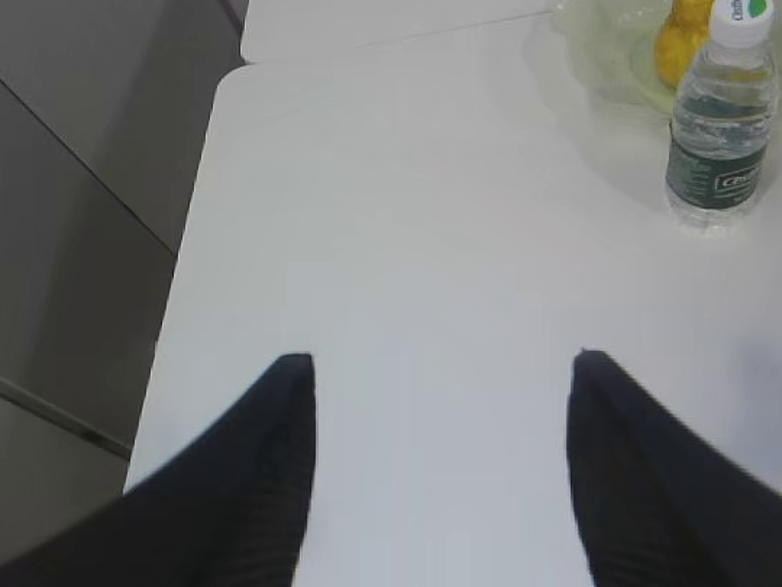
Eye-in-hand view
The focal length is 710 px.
In photo terms, if a rope tied to the bottle near (x=730, y=87) is pulled rightwards, does the bottle near (x=730, y=87) move away from the centre or toward the centre? -> Away from the centre
The bottle near (x=730, y=87) should sit in the middle of the final image. Trimming is not allowed, only adding canvas: which side, left or right? -> Right
